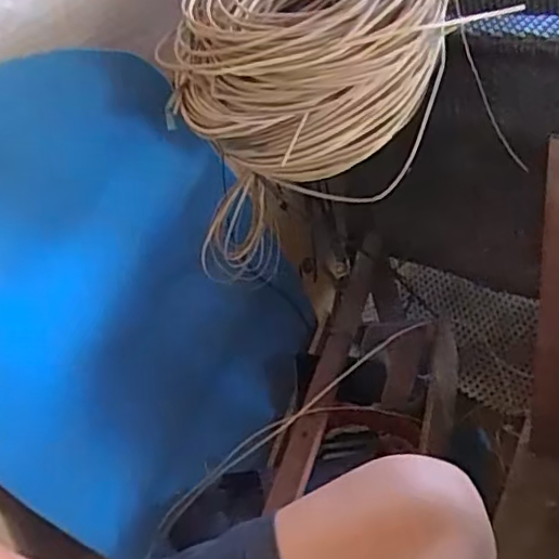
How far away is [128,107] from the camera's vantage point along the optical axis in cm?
84.5

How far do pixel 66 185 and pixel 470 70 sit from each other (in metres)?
0.535

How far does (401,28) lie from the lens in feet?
1.896

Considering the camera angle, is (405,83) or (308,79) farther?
(405,83)

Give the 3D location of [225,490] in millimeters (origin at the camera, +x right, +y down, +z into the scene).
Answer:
(-64, 258, 849)

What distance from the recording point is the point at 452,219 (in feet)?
3.433

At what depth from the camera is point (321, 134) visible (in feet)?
2.165

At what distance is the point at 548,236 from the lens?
32.33 inches

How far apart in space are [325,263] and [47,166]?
50.1 centimetres

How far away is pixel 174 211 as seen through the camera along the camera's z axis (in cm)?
93.5

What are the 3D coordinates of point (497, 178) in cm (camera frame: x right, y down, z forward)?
(32.8, -15.2, 95.7)

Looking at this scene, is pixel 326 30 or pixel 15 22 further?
pixel 15 22

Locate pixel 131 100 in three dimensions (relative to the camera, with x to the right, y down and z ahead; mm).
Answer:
(-189, -232, 846)

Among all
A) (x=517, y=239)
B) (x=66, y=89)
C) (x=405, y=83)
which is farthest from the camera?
(x=517, y=239)

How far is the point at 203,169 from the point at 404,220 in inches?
13.84

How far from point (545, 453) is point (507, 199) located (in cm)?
37.5

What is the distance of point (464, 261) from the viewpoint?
1113 mm

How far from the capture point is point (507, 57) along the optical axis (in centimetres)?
75.0

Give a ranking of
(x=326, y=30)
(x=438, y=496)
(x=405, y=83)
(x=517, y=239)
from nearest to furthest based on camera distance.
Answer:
(x=438, y=496) < (x=326, y=30) < (x=405, y=83) < (x=517, y=239)

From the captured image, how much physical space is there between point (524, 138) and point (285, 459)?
20.96 inches

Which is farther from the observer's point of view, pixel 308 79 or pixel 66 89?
pixel 66 89

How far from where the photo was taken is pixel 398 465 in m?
0.497

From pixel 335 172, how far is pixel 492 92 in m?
0.270
